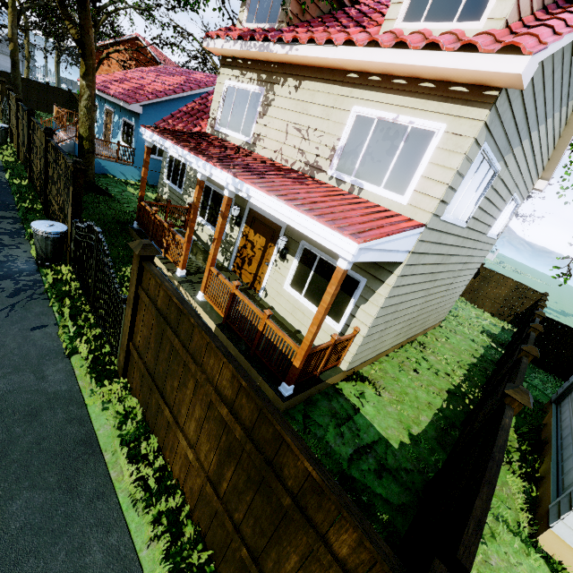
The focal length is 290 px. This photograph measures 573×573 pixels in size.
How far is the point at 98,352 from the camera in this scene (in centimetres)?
515

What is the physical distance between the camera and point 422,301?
26.0ft

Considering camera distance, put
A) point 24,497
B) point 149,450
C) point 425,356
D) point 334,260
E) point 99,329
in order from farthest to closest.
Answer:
point 425,356 > point 334,260 > point 99,329 > point 149,450 > point 24,497

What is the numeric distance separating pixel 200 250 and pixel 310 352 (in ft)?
20.5

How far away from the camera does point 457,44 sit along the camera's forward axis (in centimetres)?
417

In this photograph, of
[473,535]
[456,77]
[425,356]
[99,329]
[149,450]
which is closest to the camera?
[473,535]

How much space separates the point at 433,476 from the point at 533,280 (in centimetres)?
6246

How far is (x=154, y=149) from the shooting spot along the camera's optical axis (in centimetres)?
1614

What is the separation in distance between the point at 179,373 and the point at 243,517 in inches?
64.1

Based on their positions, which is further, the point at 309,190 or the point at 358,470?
the point at 309,190

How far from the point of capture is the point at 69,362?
16.0 ft

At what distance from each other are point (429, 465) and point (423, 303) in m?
4.18

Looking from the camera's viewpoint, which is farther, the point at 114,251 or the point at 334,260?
the point at 114,251

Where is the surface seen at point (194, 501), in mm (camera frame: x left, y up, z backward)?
(1096, -2572, -3422)

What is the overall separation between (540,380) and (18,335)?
51.7 ft

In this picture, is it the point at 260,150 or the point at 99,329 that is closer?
the point at 99,329

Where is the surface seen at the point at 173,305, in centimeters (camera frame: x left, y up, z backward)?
(137, -23, -347)

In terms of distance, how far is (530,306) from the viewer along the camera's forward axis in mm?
16219

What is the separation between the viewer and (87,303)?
608 centimetres

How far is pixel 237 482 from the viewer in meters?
2.78

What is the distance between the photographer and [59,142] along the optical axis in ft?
52.5

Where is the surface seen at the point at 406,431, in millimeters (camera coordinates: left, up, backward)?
(-2501, -3045, -5996)

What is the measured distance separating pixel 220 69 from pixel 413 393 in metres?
10.9
